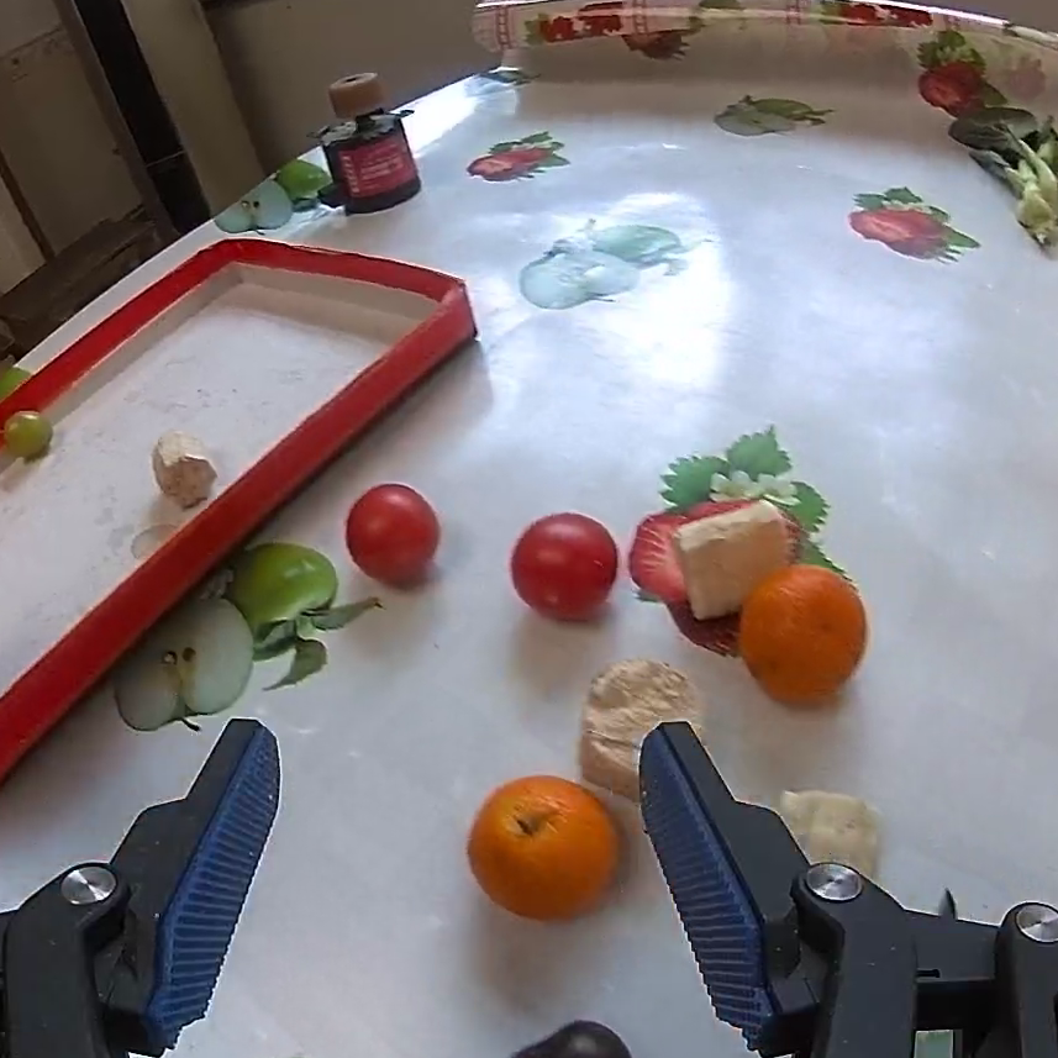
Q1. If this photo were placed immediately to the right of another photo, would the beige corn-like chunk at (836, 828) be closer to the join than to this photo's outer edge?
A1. no

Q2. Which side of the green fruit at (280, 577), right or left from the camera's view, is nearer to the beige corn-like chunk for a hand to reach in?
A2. right

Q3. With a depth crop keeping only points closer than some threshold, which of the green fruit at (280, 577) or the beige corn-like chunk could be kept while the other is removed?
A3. the beige corn-like chunk

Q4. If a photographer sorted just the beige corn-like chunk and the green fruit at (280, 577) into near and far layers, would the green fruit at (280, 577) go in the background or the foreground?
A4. the background

